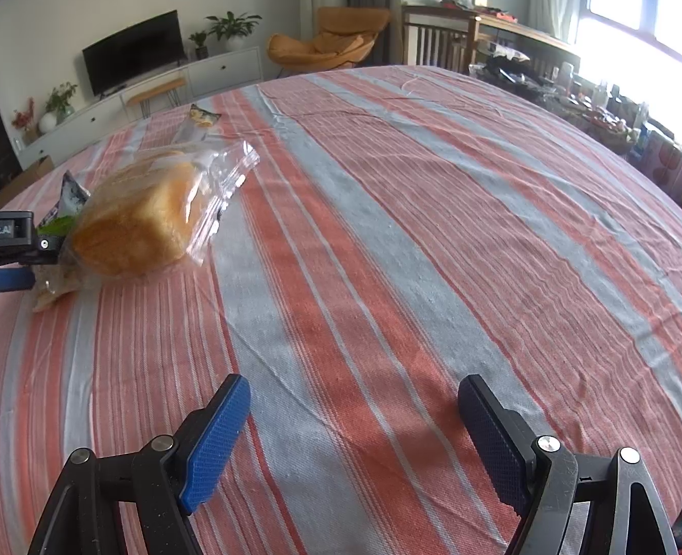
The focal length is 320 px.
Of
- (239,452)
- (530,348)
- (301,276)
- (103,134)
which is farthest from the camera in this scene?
(103,134)

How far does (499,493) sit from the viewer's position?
65 mm

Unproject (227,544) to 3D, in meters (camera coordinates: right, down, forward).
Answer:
(-0.042, 0.095, 0.077)

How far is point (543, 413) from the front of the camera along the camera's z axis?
10.4cm

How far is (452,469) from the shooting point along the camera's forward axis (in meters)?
0.095

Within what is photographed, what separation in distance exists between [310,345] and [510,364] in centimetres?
9.0

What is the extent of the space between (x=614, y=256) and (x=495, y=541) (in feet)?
0.670

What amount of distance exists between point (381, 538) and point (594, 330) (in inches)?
5.74

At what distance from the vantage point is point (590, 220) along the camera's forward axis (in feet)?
0.630

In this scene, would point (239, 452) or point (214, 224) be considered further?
point (214, 224)

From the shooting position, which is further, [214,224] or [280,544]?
[214,224]

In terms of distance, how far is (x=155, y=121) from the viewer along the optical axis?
40.4cm

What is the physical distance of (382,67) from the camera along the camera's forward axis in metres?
0.539

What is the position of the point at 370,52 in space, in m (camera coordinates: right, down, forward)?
(0.221, -1.781, 2.026)

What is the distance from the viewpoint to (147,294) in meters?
0.160

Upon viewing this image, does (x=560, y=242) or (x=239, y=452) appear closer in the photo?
(x=239, y=452)

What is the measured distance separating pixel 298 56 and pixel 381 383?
6.458ft

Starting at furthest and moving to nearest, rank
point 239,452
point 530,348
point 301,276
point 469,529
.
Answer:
point 301,276 > point 530,348 > point 239,452 > point 469,529

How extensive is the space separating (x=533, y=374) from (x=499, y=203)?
5.17 inches

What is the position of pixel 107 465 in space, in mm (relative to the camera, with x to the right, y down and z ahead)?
(-66, 51, 58)

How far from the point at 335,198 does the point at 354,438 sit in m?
0.152

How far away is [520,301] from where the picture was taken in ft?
0.472

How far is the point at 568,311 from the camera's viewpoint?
13.7 centimetres
